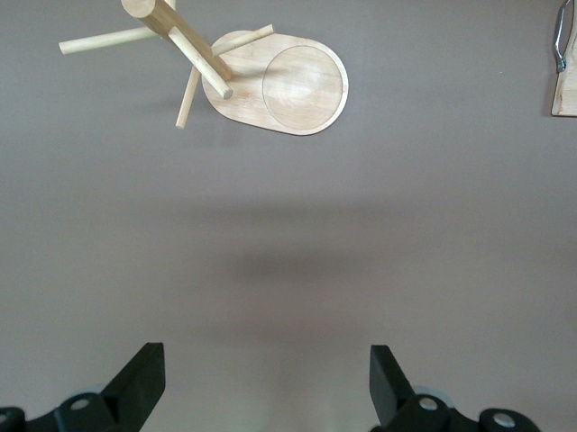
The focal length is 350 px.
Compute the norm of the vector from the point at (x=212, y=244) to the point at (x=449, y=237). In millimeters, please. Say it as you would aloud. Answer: Three hundred ninety-one millimetres
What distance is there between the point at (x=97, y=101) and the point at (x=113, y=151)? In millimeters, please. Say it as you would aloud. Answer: Seventy-eight millimetres
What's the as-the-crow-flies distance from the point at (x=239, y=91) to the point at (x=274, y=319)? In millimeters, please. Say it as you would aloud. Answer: Three hundred eighty-one millimetres
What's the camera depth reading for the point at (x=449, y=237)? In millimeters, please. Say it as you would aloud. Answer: Five hundred seventy-one millimetres
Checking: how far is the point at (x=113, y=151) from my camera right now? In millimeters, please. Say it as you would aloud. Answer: Five hundred forty-eight millimetres
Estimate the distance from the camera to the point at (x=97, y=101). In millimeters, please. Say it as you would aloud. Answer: Five hundred thirty millimetres
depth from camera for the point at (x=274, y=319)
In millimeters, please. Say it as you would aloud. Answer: Six hundred eleven millimetres
